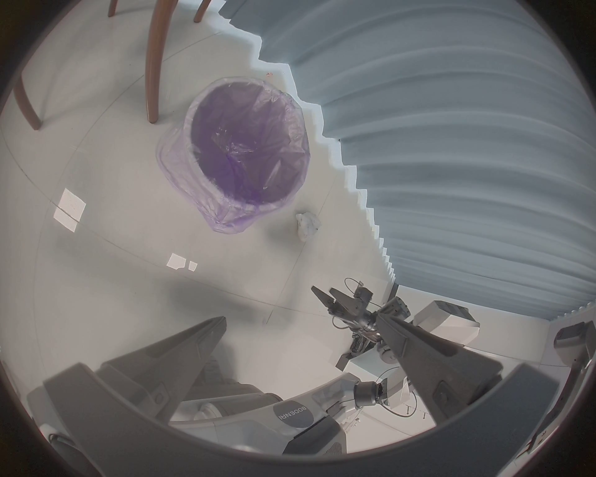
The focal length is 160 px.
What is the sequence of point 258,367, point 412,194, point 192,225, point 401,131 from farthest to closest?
point 412,194 → point 258,367 → point 401,131 → point 192,225

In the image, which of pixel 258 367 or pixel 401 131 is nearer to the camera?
pixel 401 131

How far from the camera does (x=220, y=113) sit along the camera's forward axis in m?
0.215

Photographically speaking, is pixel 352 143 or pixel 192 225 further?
pixel 352 143

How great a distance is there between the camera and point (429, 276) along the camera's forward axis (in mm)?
1382

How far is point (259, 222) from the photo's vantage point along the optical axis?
1.698 ft

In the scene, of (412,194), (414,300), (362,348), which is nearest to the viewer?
(412,194)

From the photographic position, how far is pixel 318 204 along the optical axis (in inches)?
27.66

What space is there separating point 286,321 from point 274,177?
24.73 inches

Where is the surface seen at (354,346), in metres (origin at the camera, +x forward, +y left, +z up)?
(1.385, -0.566, -1.102)

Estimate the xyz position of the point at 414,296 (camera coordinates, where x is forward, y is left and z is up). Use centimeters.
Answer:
(194.2, -168.9, -85.6)

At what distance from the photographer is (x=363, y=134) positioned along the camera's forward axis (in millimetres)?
591

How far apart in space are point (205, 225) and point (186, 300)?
221 mm

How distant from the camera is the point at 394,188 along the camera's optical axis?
2.326ft

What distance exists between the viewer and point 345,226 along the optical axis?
2.918ft

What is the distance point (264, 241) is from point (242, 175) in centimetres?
25.9

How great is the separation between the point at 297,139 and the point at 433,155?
533 mm

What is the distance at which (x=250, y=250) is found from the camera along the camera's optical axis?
508 millimetres

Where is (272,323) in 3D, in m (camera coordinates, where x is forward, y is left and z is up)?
(0.623, 0.115, -0.362)

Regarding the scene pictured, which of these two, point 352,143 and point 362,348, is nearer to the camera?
point 352,143

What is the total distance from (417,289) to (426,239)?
1474 mm

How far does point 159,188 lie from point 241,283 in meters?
0.370

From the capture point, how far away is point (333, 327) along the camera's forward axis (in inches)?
40.86
